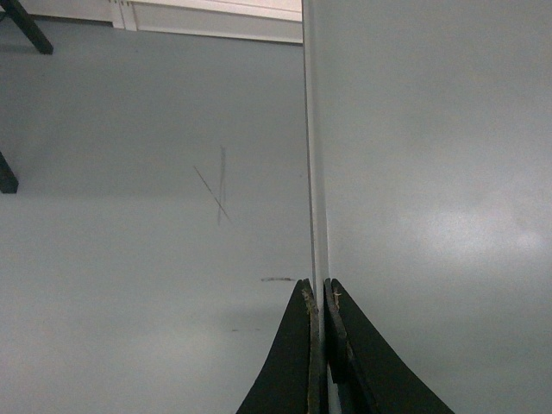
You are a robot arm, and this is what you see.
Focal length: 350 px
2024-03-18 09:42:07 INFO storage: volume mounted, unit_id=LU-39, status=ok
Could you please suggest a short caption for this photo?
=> Dark gripper above plain grey surfaces
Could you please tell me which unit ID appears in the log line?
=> The unit ID in the log line is LU-39.
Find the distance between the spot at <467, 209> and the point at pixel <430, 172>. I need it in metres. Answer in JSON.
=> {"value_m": 0.02}
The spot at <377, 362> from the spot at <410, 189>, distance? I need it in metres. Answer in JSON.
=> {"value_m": 0.07}
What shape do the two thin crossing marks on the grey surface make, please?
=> A narrow, uneven X
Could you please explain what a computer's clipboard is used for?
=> It temporarily holds copied or cut content so that it can be pasted elsewhere.
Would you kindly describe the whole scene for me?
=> The view looks down on smooth, plain grey surfaces, with a pale strip running between the left and right sides. Two dark, pointed gripper fingers reach in from the bottom edge. There are a few thin dark marks on the left side, dark pieces at the left edge and a whitish ledge-like strip along the top.
